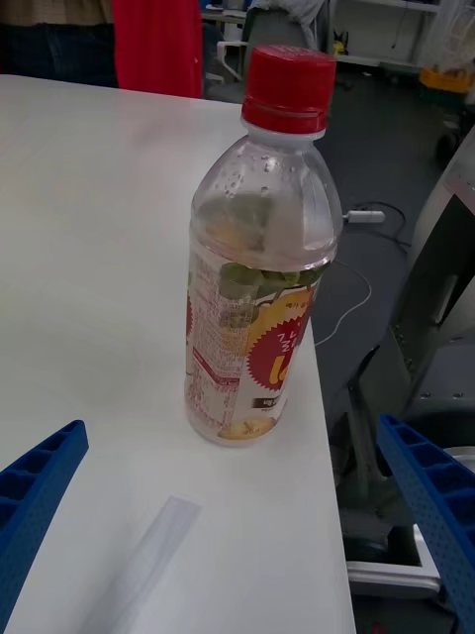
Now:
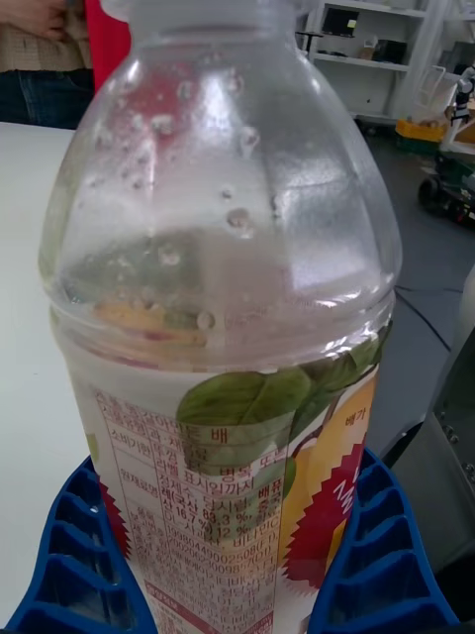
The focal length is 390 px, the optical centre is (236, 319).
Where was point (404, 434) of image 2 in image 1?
[372, 348]
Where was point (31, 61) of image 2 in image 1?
[58, 15]
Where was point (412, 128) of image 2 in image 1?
[437, 77]
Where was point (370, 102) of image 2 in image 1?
[395, 48]
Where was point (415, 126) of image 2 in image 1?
[440, 75]
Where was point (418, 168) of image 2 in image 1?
[439, 122]
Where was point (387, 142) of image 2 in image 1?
[410, 93]
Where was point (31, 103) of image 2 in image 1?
[57, 57]
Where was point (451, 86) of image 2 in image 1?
out of view
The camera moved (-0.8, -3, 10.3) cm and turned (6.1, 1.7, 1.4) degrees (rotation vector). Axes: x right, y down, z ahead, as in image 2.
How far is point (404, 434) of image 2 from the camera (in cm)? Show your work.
Same point in image 1: (372, 348)
Lens distortion: small
With the camera's turn undone = (372, 348) rotated by (-6.1, -1.7, -1.4) degrees = (362, 387)
Parallax in y = 387 - 434 = -47 px
Pixels from centre = 387 - 319 = 68 px
Depth = (focal length * move down - pixels from centre * move ahead) / parallax = (390 * (-3) - 68 * 10.3) / (-47) = (-1170 - 700.4) / (-47) = -1870.4 / (-47) = 39.8 cm
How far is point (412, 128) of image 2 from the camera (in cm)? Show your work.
Same point in image 1: (437, 77)
Lens distortion: small
With the camera's turn undone = (437, 77) rotated by (-6.1, -1.7, -1.4) degrees = (407, 130)
Parallax in x = 407 - 412 = -5 px, too small to triangulate
Depth ~ 446.0 cm
